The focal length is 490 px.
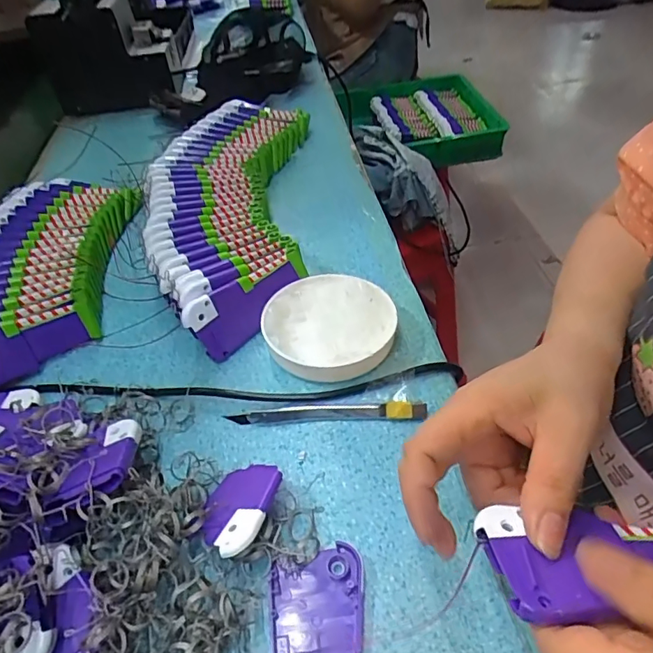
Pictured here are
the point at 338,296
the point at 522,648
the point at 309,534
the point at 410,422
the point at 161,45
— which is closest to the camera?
the point at 522,648

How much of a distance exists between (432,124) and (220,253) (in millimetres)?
982

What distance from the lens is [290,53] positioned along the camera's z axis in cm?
85.6

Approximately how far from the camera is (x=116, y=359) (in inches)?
16.38

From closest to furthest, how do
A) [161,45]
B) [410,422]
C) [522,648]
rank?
[522,648]
[410,422]
[161,45]

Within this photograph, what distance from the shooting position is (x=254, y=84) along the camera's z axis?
0.855 metres

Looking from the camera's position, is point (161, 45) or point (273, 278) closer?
point (273, 278)

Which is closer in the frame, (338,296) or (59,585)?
(59,585)

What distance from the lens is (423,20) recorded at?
56.20 inches

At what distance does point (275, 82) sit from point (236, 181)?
327 millimetres

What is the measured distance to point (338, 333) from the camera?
0.395m

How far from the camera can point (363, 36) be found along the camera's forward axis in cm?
131.0

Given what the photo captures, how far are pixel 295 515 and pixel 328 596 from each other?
0.051m

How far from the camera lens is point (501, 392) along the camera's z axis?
0.246 metres

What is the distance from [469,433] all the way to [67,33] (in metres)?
0.789

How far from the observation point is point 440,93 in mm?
1365

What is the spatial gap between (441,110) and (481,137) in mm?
221

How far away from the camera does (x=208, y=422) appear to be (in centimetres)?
36.6

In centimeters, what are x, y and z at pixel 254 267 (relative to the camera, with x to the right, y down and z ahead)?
(-6.2, -5.1, 42.6)

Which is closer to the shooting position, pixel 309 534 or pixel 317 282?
pixel 309 534

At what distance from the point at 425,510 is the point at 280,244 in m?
0.283

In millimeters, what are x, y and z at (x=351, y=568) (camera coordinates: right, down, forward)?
(15, 139, 283)

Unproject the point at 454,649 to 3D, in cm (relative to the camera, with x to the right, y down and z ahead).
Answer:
(6.7, 16.8, 25.7)
